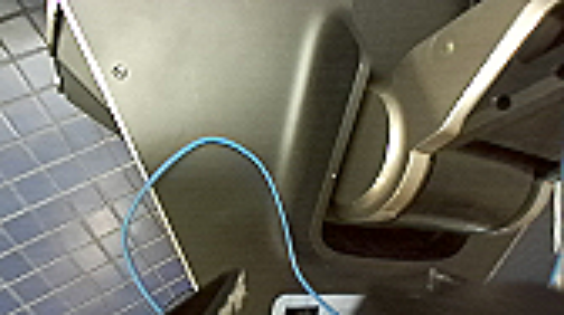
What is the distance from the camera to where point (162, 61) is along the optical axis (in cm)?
22.3

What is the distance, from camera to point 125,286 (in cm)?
58.3

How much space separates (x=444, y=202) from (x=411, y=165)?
0.163 feet

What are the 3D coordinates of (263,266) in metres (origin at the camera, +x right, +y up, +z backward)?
(-0.013, -0.092, -0.275)

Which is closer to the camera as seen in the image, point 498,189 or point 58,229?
point 498,189

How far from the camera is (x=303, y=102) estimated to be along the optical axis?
0.863 ft

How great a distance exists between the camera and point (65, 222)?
0.514 metres

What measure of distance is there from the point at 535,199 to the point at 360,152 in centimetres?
16.1

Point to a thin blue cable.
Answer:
(209, 139)

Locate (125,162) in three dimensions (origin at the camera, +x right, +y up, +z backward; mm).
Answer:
(-265, 5, -523)

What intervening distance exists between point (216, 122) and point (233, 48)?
0.061 metres

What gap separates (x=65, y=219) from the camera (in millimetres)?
513

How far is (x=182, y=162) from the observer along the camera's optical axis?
0.762 ft

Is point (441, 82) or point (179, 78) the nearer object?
point (441, 82)

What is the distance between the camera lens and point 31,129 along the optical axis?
46.3 cm

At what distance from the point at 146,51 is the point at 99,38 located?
0.030m

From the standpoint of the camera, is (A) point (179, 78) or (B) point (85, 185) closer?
(A) point (179, 78)

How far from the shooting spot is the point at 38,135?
0.468 metres
